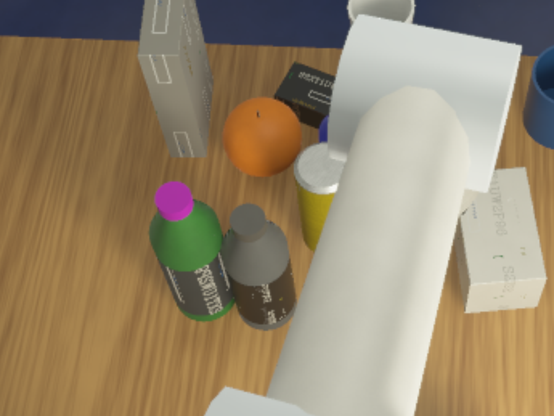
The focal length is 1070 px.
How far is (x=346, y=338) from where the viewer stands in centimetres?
40.2

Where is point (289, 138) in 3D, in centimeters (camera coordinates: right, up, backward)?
(1.3, 6.8, -105.2)

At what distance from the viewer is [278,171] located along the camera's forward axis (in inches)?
42.07

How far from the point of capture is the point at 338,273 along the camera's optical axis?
428mm

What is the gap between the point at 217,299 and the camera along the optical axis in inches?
39.22

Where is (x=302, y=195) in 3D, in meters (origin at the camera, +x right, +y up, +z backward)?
(0.023, 0.011, -0.958)

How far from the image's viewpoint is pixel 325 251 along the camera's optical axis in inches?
17.55

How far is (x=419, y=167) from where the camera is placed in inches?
18.48

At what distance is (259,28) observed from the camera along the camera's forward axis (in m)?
1.975

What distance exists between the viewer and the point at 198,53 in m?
1.067

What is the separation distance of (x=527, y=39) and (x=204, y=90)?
97.8 centimetres

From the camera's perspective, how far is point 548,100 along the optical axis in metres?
1.027

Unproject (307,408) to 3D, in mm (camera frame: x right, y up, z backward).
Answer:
(11, -72, -381)
